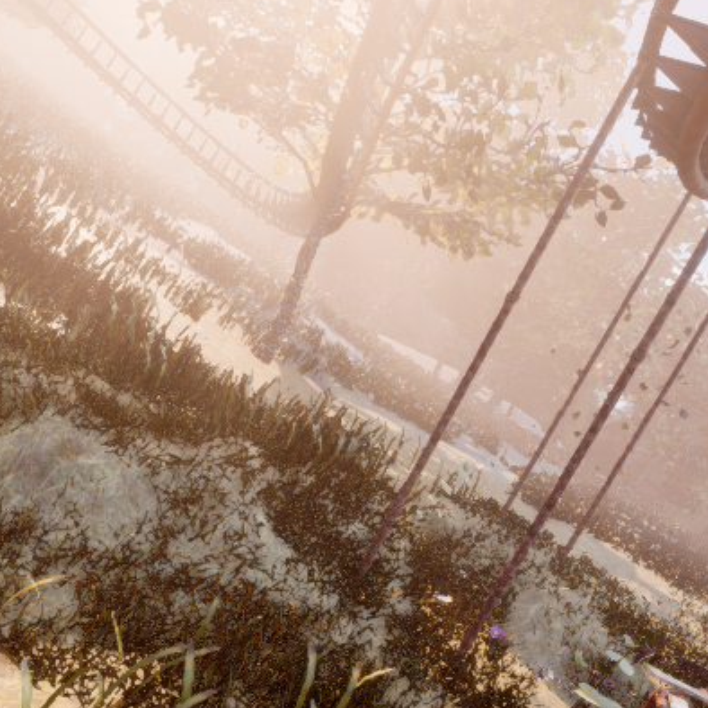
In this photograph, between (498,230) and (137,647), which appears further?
(498,230)

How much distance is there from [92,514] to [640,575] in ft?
72.6

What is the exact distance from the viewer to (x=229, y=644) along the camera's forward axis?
21.9ft

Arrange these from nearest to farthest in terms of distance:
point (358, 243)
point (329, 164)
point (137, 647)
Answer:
point (137, 647)
point (329, 164)
point (358, 243)

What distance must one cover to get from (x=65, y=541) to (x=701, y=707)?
477 inches

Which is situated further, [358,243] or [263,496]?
[358,243]

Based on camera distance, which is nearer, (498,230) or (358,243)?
(498,230)

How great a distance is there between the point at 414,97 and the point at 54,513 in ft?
47.7

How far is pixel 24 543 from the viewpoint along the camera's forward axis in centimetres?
646

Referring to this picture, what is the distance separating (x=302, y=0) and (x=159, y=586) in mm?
16236

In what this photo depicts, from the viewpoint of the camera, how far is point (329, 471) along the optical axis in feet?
37.7

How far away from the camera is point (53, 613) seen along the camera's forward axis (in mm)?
6141

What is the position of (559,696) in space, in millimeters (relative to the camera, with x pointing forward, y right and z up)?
(10166, 3953, -6579)

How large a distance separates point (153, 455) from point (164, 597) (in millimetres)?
2343

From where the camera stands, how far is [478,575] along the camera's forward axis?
1314cm

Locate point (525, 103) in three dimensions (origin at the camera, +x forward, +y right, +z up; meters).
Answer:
(65.30, 18.37, 26.09)

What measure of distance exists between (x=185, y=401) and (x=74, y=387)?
9.91 ft

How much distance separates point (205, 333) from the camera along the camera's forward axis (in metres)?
20.4

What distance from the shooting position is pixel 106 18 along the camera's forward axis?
70847 millimetres

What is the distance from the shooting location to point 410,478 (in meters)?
9.47

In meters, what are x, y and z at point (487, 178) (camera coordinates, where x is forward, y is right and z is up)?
(21.94, 4.90, 6.19)

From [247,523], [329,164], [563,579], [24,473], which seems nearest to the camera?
[24,473]

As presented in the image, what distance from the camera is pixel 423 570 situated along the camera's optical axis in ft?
36.9
